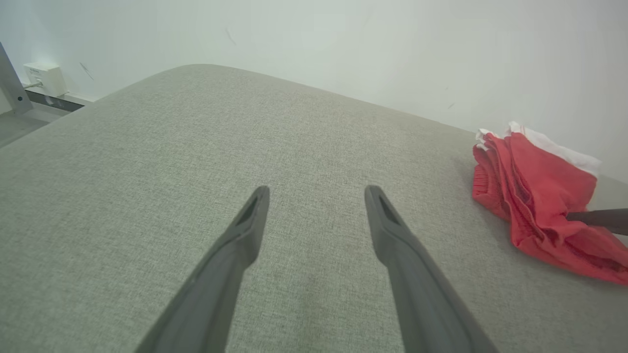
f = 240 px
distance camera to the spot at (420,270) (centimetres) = 7
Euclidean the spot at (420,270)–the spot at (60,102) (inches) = 46
